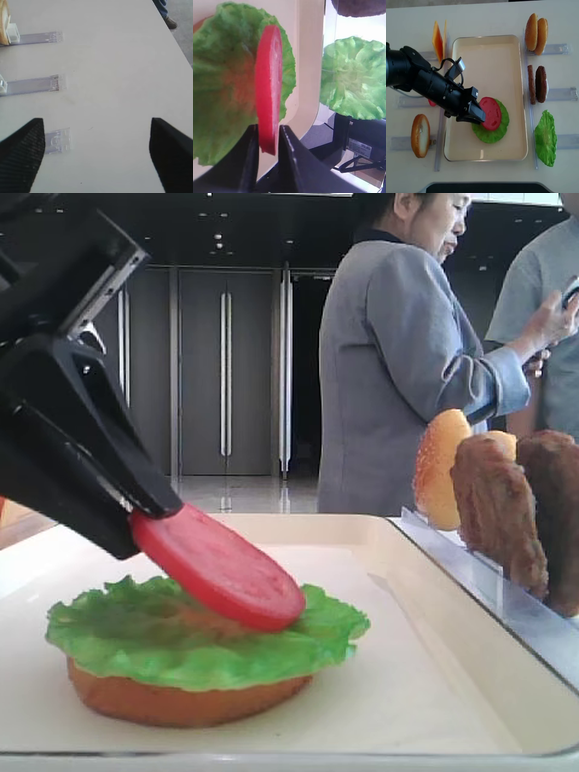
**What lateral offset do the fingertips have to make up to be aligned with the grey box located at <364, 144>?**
right 0.214m

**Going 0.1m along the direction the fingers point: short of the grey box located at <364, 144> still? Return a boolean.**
true

